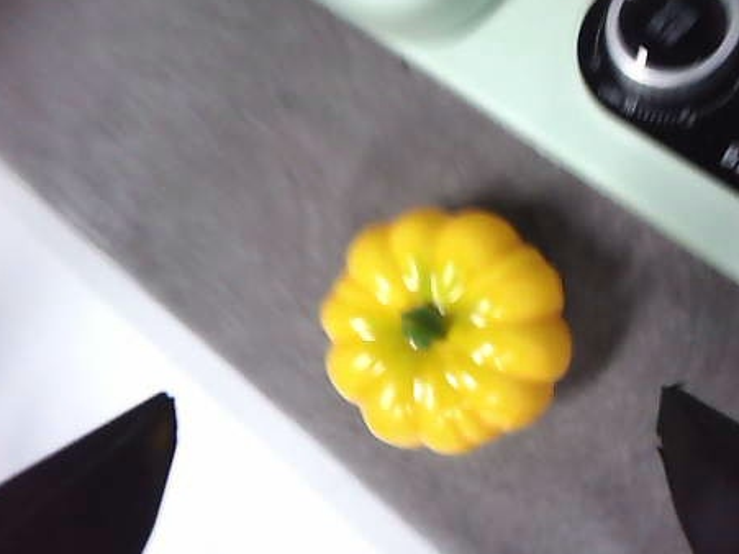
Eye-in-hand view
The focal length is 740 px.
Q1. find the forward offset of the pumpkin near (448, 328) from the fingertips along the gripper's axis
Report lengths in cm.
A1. 9.5 cm

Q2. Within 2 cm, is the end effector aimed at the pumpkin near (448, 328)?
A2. nope

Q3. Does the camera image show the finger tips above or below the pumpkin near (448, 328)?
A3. below

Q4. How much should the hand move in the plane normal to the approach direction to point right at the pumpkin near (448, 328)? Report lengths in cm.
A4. 1.0 cm to the right, then 3.5 cm down

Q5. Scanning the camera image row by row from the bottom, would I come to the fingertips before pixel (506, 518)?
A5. nope

